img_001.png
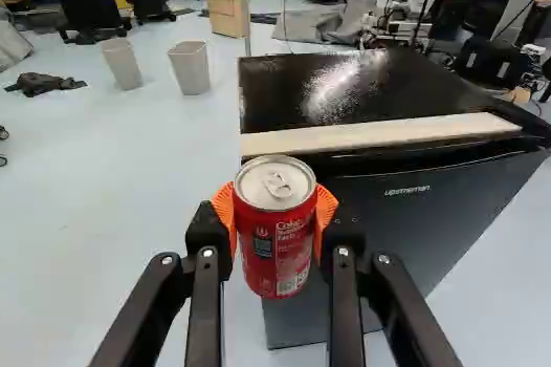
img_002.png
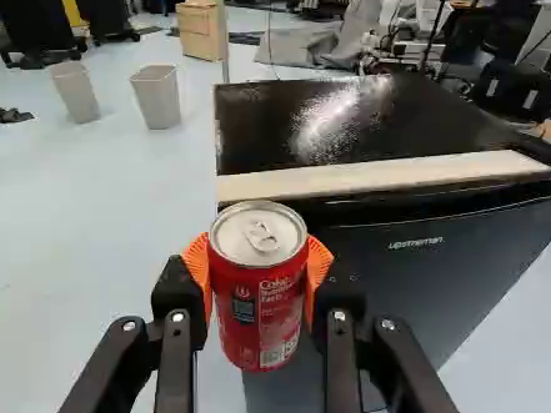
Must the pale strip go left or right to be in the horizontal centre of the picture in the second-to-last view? Left
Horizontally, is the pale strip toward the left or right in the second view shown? Right
